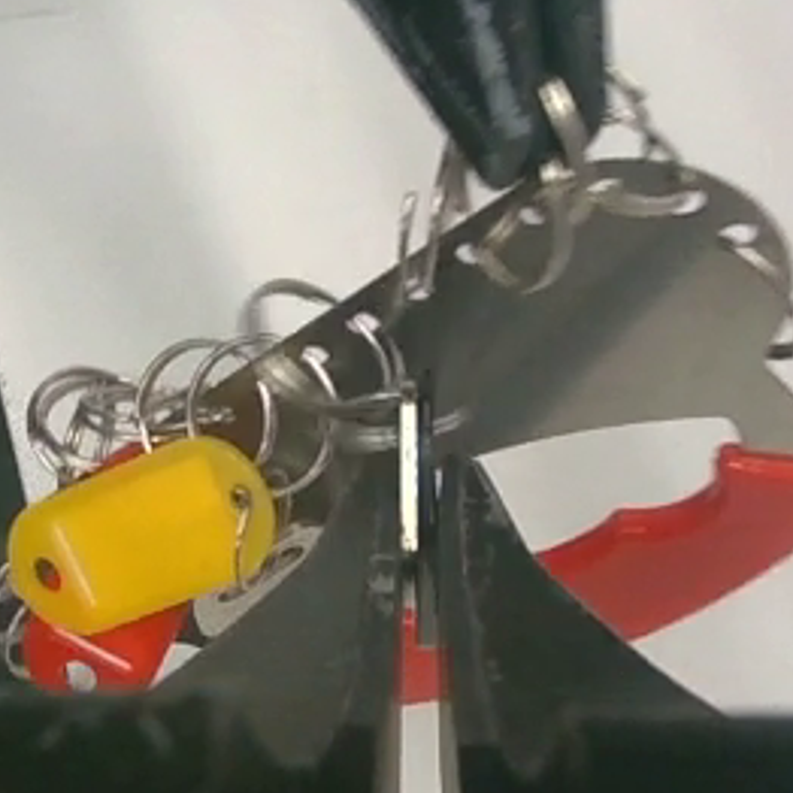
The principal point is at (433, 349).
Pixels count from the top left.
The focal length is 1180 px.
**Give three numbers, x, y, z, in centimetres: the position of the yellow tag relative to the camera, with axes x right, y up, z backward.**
(-4.4, -2.9, -17.4)

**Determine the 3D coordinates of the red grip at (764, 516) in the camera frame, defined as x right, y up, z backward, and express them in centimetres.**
(4.8, -2.4, -17.2)

